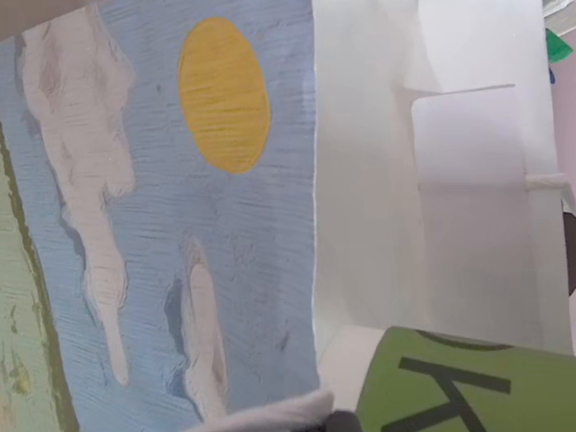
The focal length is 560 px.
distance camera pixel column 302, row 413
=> about 3.7 inches
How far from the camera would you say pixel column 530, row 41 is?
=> about 6.9 inches
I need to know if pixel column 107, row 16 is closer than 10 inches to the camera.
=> yep
